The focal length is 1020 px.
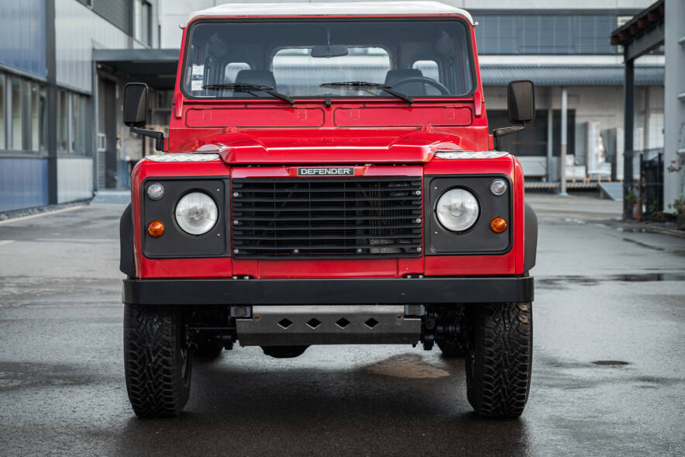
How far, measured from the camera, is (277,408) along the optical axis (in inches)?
226

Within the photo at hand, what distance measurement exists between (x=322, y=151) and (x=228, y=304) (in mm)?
888

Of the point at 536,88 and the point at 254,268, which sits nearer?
the point at 254,268

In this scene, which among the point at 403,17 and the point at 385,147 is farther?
the point at 403,17

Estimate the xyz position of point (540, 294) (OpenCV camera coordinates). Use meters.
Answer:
(2.09, 0.69, 10.81)

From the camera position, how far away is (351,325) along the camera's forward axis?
16.1ft

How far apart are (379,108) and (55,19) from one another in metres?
24.1

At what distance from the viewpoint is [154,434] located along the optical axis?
204 inches

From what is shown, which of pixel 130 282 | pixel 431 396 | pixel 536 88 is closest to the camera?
pixel 130 282

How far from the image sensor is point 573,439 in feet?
16.7

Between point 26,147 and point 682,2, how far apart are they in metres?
16.0

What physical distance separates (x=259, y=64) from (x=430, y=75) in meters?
1.10

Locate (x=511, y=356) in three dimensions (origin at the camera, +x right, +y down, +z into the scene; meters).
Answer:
(0.85, 0.64, 5.15)

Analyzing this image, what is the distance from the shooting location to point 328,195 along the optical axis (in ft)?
16.4

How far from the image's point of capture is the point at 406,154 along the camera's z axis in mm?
5042

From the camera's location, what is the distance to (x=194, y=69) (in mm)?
6515

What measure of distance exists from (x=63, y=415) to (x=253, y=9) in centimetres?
284

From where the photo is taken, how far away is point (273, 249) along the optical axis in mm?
5008

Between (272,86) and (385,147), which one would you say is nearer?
(385,147)

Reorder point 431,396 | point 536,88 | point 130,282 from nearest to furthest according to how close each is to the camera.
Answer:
point 130,282 → point 431,396 → point 536,88

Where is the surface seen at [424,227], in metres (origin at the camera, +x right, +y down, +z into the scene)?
(0.40, 0.00, 5.01)

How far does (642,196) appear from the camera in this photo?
24.0 m

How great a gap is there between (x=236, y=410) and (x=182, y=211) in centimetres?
131
